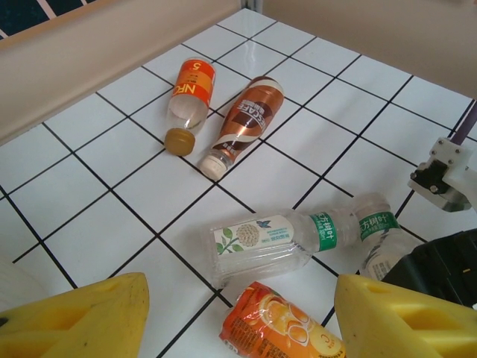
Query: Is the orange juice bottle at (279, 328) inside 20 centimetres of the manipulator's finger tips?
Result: Yes.
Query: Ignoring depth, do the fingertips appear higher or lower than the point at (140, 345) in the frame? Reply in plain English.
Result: The fingertips are higher in the frame.
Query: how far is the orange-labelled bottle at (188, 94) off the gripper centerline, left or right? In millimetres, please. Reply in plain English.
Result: The lateral shift required before the jaws line up with the orange-labelled bottle at (188, 94) is 72 millimetres to the left.
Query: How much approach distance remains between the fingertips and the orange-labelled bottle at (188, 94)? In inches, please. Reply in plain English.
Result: Moving straight along its axis, the tool tip reaches the level of the orange-labelled bottle at (188, 94) after 13.9 inches.
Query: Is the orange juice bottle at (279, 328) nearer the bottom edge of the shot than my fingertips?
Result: Yes.
